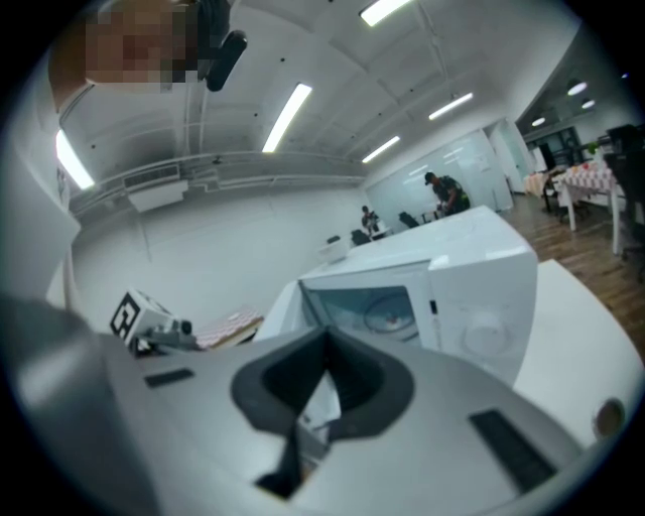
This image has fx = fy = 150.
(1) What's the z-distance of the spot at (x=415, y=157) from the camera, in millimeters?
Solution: Looks like 3860 mm.
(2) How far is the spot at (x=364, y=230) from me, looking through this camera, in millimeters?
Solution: I'd estimate 4499 mm.
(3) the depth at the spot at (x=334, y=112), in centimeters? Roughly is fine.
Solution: Looks like 274 cm.
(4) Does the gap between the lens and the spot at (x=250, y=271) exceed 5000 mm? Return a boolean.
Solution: false
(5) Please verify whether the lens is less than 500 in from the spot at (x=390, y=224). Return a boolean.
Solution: true
